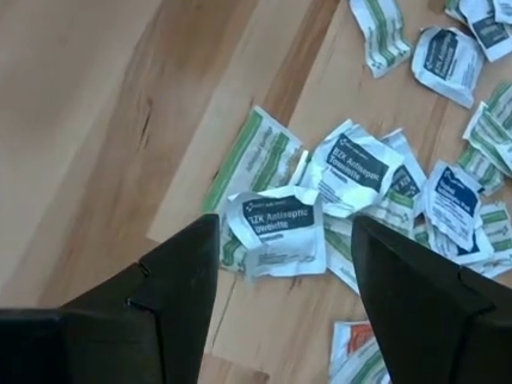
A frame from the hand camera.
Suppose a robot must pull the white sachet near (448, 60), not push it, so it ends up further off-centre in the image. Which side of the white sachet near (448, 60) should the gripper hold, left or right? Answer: right
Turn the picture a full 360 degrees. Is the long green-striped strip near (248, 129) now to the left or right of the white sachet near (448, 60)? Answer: left
